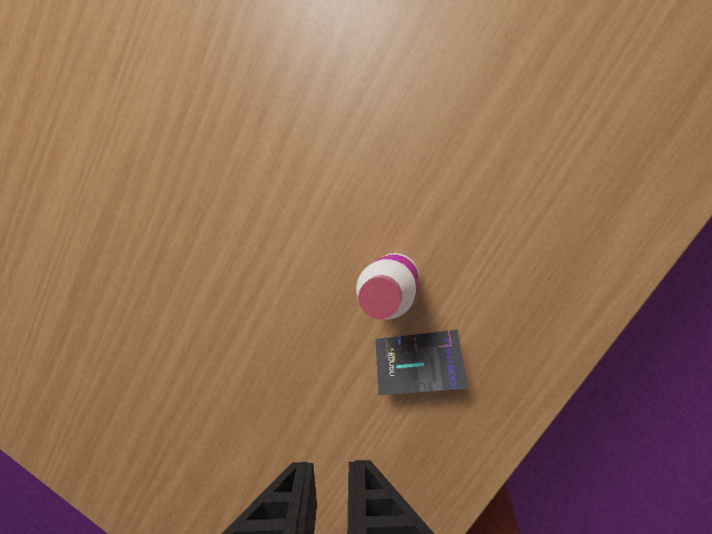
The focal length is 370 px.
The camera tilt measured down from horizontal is 76°.
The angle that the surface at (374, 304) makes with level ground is 0°.
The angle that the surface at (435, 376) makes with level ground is 35°.
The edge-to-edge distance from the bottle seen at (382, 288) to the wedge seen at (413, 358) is 4cm.
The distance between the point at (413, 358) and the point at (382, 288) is 13cm.
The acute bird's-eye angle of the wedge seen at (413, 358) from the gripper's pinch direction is 8°.
